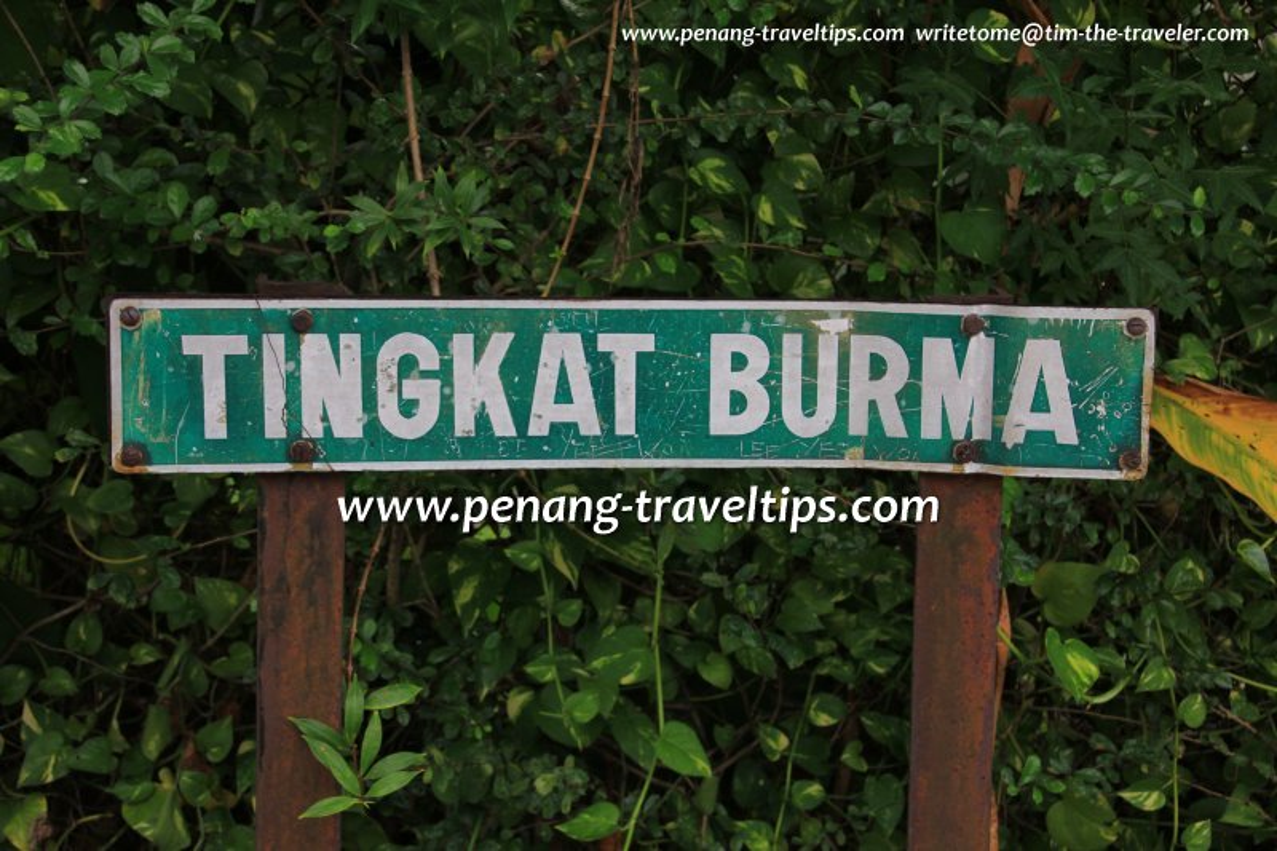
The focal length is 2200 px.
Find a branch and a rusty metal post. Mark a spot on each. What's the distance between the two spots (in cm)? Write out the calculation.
Branch: at (415, 150), depth ≈ 212.5 cm
Rusty metal post: at (956, 664), depth ≈ 193.5 cm
Gap across the image ≈ 68.7 cm
Depth gap = 212.5 - 193.5 = 19.0 cm
Straight-line distance = √(gap across the image² + depth gap²) = √(68.7² + 19.0²) = 71.3 cm
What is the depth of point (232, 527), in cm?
232.6
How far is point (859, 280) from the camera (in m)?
2.351
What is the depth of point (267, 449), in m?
1.864
